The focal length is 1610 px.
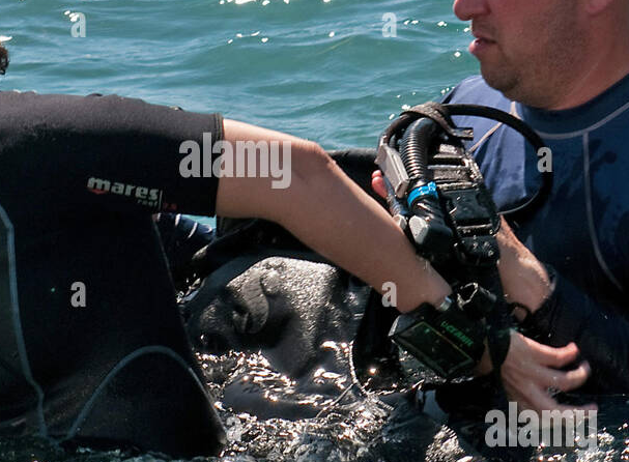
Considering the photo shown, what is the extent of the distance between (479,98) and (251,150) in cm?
126

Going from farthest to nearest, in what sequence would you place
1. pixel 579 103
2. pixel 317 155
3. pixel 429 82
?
1. pixel 429 82
2. pixel 579 103
3. pixel 317 155

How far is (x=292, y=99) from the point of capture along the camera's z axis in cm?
745

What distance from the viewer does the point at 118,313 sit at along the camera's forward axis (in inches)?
149

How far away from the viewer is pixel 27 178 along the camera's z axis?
3.66m

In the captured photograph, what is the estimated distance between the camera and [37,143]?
3641 mm

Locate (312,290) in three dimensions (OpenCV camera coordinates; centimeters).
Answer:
(-1, 16, 445)

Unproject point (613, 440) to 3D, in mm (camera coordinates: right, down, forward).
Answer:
(735, 515, 4011)

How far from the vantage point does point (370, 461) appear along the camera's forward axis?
4024 millimetres

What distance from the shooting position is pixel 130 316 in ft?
12.4

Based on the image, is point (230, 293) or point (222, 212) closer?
point (222, 212)

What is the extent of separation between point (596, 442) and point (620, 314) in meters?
0.32

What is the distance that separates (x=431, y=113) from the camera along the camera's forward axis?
3.95 m

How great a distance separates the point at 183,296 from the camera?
473 cm

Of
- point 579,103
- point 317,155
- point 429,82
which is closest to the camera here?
point 317,155

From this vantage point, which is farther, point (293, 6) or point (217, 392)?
point (293, 6)

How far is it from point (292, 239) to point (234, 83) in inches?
125

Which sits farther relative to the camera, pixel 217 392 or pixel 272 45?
pixel 272 45

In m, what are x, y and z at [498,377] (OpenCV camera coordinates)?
(0.44, 0.35, 3.92)

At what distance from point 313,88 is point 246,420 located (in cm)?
360

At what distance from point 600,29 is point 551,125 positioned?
28 cm

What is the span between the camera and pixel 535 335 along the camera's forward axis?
3.98 meters

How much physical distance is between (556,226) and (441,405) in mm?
553
